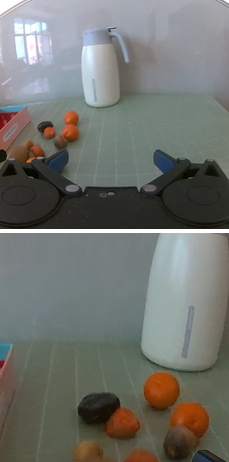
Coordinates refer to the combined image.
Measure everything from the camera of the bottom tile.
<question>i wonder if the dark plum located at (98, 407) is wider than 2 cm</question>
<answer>Yes.</answer>
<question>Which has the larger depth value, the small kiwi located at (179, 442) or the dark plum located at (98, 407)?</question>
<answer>The dark plum.</answer>
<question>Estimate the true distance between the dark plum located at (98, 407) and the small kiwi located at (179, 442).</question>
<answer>3.6 in.</answer>
